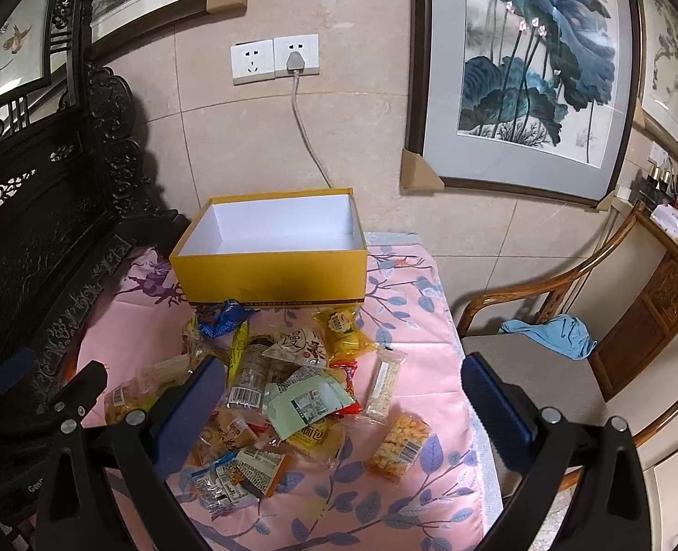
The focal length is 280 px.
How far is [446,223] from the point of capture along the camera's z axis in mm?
661

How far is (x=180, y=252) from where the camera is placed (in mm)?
446

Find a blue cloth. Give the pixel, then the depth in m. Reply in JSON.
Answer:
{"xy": [551, 336], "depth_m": 0.681}

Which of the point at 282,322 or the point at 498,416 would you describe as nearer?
the point at 498,416

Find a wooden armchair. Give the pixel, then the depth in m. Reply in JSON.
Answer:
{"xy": [574, 343], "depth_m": 0.638}

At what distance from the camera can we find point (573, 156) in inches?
19.06

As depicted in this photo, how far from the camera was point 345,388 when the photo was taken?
0.35 m

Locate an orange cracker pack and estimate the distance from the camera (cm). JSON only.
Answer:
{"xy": [399, 445], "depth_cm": 28.2}

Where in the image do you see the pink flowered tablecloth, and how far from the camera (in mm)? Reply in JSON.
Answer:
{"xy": [408, 500], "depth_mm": 246}

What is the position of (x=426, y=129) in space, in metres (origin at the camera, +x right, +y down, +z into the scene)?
(0.168, -0.282, 0.478)

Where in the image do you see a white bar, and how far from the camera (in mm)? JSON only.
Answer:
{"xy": [382, 384], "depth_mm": 350}

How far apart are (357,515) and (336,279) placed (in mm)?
340

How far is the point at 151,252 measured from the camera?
61.2cm

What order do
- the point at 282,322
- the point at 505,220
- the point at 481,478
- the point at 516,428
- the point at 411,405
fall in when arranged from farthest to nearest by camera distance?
the point at 505,220, the point at 282,322, the point at 411,405, the point at 481,478, the point at 516,428

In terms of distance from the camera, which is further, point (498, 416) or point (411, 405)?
point (411, 405)

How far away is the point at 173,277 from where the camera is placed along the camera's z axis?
549 mm

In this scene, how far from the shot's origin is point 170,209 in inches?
21.92

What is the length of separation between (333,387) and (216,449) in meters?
0.17

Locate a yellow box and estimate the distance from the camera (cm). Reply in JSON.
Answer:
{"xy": [274, 276], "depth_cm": 43.6}

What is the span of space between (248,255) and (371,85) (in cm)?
39.2

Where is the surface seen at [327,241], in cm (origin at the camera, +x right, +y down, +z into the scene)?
(-2.7, -7.5, 63.4)

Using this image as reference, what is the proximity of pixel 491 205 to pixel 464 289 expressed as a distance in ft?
0.95

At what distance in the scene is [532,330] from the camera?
715 millimetres
